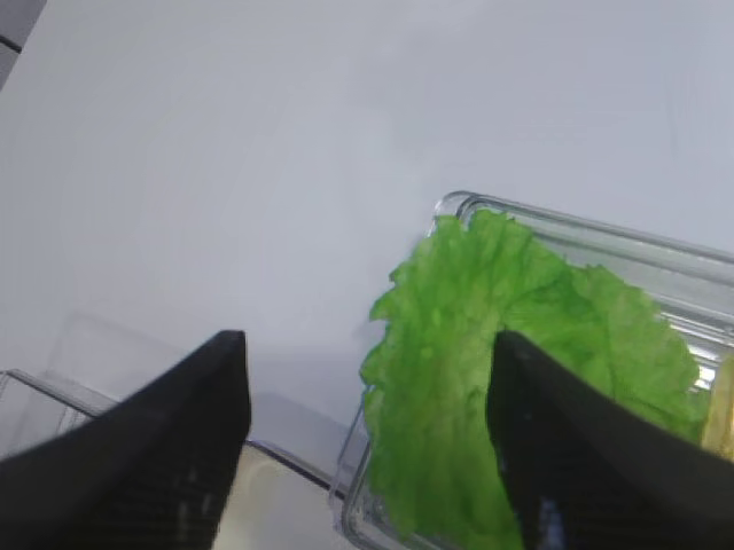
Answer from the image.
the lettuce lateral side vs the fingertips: right
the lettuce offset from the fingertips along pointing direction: 8 cm
